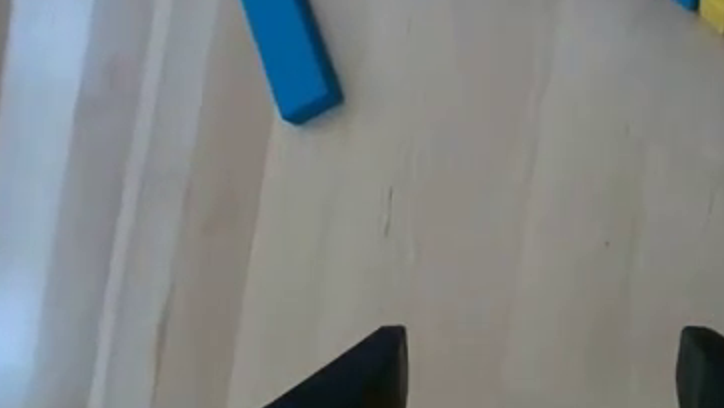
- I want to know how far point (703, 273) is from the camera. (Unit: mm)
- Roughly 236 mm.
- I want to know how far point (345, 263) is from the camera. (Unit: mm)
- Roughly 314 mm.
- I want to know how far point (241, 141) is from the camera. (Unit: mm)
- Roughly 353 mm.
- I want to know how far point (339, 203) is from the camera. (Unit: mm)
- Roughly 320 mm.
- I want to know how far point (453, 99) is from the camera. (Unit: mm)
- Roughly 298 mm.
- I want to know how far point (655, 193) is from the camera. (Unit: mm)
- Roughly 249 mm.
